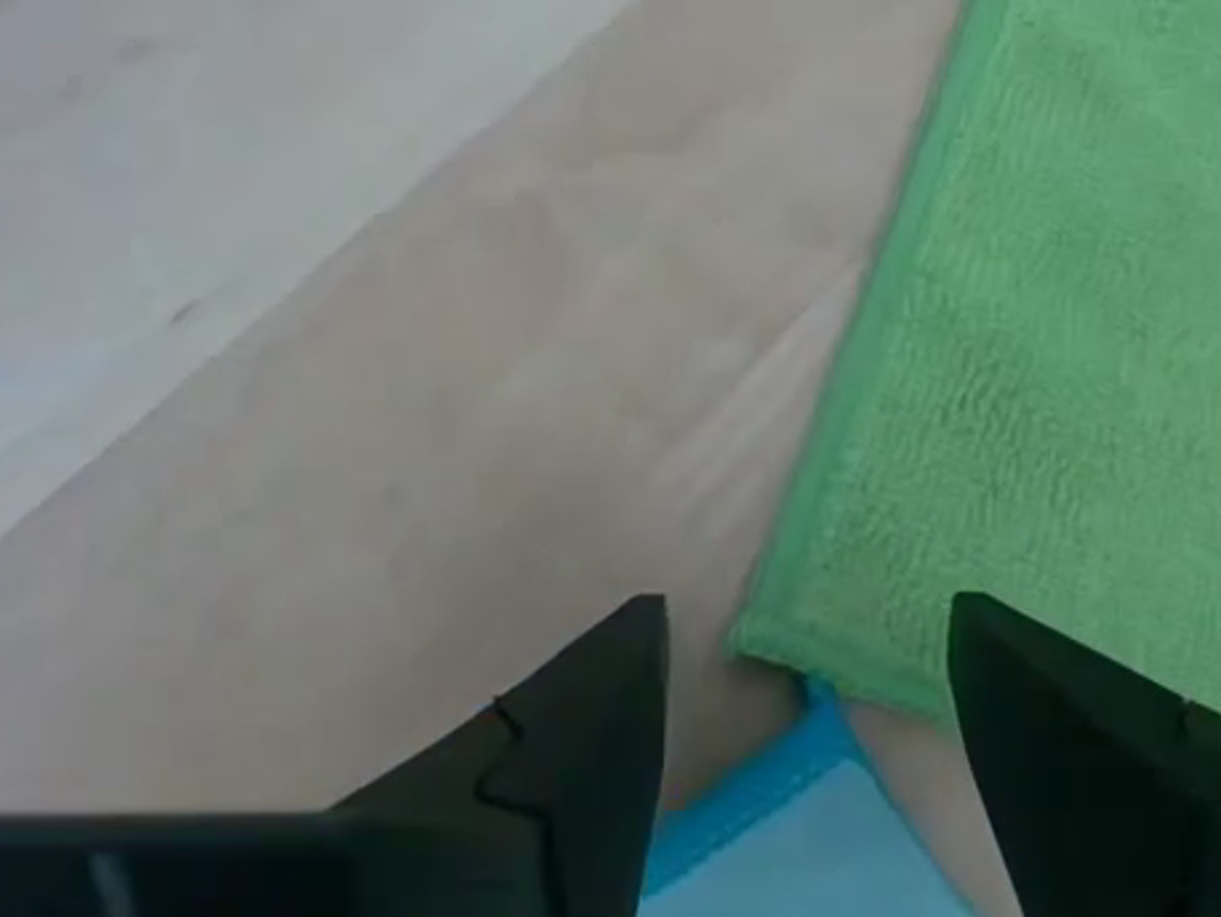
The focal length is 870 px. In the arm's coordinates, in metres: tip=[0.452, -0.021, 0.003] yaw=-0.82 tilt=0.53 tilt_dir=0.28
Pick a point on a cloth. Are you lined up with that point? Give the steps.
Cloth: at (790, 870)
Going straight down, the gripper lands at: (801, 635)
Offset right in the picture ≈ -0.004 m
Offset up in the picture ≈ -0.028 m
Picture right, in the arm's axes = (cos(yaw), sin(yaw)) = (cos(-0.82), sin(-0.82)) = (0.682, -0.731)
Picture up, in the arm's axes = (-sin(yaw), cos(yaw)) = (0.731, 0.682)
Move = offset right × picture right + offset up × picture up = -0.004 × (0.682, -0.731) + (-0.028) × (0.731, 0.682) = (-0.023, -0.016) m
Target = tip + move = (0.452, -0.021) + (-0.023, -0.016) = (0.429, -0.037) m
Distance to move = √((-0.023)² + (-0.016)²) = 0.028 m
Lined up (within 0.02 m)? 0.028 ≥ 0.02, so no
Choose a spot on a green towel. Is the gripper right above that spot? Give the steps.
Green towel: at (1198, 414)
Going straight down, the gripper lands at: (801, 635)
Offset right in the picture ≈ 0.064 m
Offset up in the picture ≈ 0.032 m
Picture right, in the arm's axes = (cos(yaw), sin(yaw)) = (cos(-0.82), sin(-0.82)) = (0.682, -0.731)
Picture up, in the arm's axes = (-sin(yaw), cos(yaw)) = (0.731, 0.682)
Move = offset right × picture right + offset up × picture up = 0.064 × (0.682, -0.731) + 0.032 × (0.731, 0.682) = (0.067, -0.025) m
Target = tip + move = (0.452, -0.021) + (0.067, -0.025) = (0.519, -0.046) m
Distance to move = √(0.067² + (-0.025)²) = 0.072 m
Lined up (within 0.02 m)? 0.072 ≥ 0.02, so no
